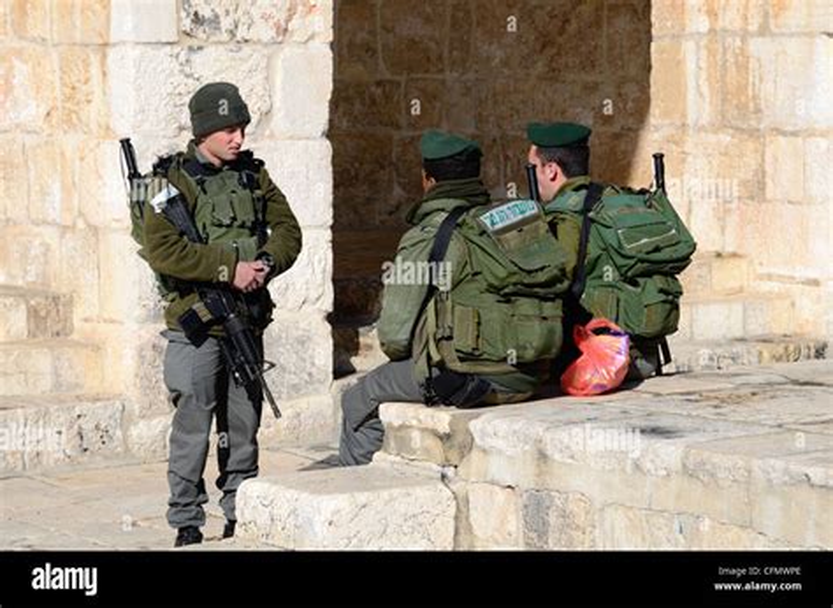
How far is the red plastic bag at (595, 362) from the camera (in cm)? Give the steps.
Edges: (595, 318), (595, 395)
Physical size ≈ 26.5 cm
Size in pixels = 395 - 318 = 77 px
Focal length ≈ 2220 px
Depth = focal length × physical size / size in pixels = 2220 × 26.5 / 77 = 764.0 cm
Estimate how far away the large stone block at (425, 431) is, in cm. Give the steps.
Edges: (382, 407), (480, 415)
Physical size ≈ 32.9 cm
Size in pixels = √((480 - 382)² + (415 - 407)²) = 98 px
Depth = focal length × physical size / size in pixels = 2220 × 32.9 / 98 = 745.3 cm
